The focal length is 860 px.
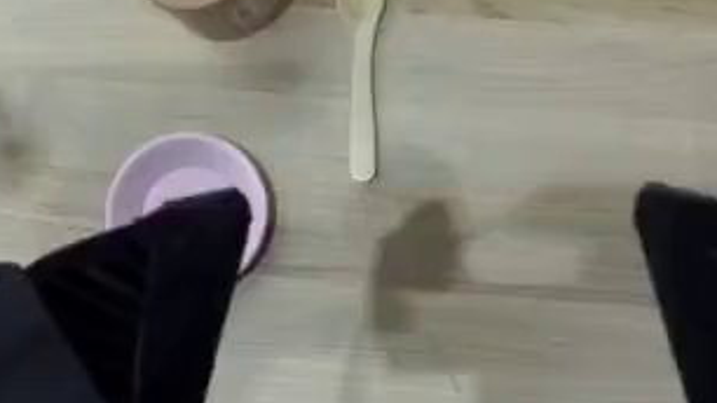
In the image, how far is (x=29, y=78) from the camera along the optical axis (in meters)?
0.452

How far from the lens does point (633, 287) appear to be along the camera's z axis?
0.405m

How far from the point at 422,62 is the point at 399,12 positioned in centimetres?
2.8

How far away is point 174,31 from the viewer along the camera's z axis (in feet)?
1.454

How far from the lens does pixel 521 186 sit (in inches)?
16.33

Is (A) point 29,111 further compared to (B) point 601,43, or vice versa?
(A) point 29,111

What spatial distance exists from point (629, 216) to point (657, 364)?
0.233 feet

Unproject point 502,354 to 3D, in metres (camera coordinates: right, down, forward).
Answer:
(0.069, 0.073, 0.411)

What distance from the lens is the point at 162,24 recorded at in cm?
44.4

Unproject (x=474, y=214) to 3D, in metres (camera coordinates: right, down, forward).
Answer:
(0.057, 0.006, 0.417)

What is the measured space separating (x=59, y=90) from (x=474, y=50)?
8.34 inches

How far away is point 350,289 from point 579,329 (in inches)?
4.42

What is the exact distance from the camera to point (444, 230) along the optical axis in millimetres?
419

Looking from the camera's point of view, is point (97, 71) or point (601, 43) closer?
point (601, 43)

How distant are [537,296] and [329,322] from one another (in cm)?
10.2

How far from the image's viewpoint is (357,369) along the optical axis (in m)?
0.420

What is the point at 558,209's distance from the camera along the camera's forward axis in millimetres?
412

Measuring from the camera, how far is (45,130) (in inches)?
17.67

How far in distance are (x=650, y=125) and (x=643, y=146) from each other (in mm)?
11

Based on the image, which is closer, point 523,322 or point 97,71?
point 523,322

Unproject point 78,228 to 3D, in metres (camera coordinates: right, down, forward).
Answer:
(-0.139, 0.013, 0.444)
